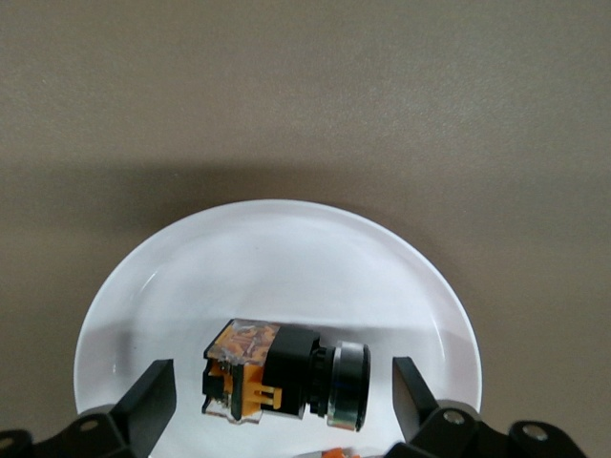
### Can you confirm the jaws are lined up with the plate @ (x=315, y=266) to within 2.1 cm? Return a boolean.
False

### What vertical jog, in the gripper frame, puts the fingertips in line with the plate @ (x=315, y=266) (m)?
0.042 m up.

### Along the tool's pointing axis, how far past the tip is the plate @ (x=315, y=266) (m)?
0.011 m.

